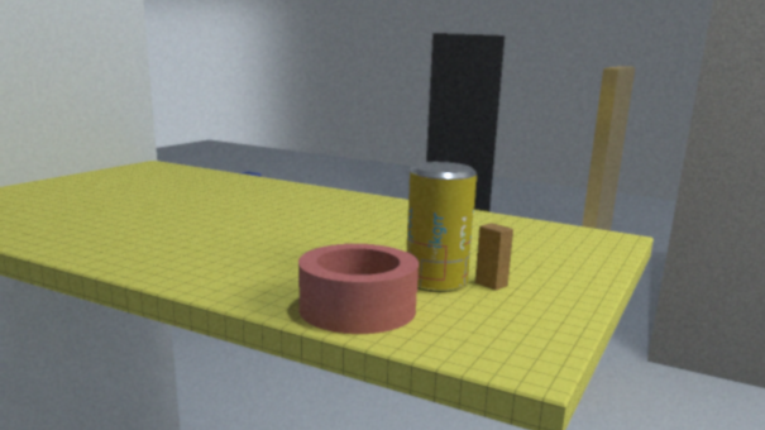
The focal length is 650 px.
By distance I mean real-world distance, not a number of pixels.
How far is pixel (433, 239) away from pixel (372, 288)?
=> Approx. 11.5 cm.
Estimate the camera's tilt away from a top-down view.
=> Approx. 75°.
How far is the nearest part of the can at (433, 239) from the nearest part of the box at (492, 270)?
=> Approx. 0.8 cm.
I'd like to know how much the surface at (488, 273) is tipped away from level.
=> Approx. 90°.
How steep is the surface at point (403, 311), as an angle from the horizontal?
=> Approx. 90°.
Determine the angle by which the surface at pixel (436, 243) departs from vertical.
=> Approx. 0°.
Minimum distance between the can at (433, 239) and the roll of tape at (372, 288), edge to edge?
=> Approx. 2.4 cm.
